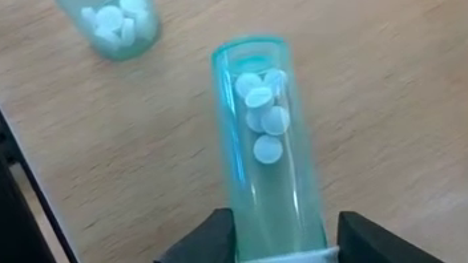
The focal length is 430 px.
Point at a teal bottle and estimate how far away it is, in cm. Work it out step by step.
Location: (271, 168)
Edges: (227, 167), (311, 157)
Size in pixels = sqrt((311 - 227)^2 + (167 - 157)^2) = 85 px
Physical size ≈ 2.2 cm
Depth = focal length * physical size / size in pixels = 430 * 2.2 / 85 = 11.1 cm
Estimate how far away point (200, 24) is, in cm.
13.0
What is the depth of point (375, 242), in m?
0.087
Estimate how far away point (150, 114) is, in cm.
12.5
